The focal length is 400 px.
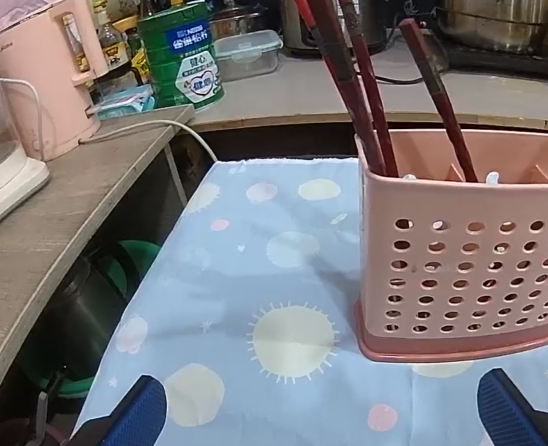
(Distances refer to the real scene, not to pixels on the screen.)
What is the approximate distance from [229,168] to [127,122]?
0.243 m

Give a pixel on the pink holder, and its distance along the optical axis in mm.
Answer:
(485,268), 198 mm

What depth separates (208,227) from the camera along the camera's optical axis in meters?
0.409

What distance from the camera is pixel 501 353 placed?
240 millimetres

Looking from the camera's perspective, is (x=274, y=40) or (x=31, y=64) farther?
(x=274, y=40)

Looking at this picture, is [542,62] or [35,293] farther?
[542,62]

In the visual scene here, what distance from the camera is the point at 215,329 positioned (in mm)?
302

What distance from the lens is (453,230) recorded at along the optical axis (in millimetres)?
186

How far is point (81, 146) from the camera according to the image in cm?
58.4

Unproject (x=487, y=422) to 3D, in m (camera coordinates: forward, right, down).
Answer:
(0.092, 0.061, 0.058)

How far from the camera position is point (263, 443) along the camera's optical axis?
223 millimetres

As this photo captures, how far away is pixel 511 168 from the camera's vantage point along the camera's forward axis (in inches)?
8.85

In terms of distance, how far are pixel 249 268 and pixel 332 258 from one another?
7.4 cm

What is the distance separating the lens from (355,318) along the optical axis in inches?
11.38

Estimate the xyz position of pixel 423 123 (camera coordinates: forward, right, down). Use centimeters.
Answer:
(55.5, 22.2, -15.5)

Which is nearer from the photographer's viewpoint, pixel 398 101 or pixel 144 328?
pixel 144 328

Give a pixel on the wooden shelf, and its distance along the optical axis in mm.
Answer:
(17, 255), 374 mm

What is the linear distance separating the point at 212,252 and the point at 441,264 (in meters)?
0.230

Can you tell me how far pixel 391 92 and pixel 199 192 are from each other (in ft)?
1.181
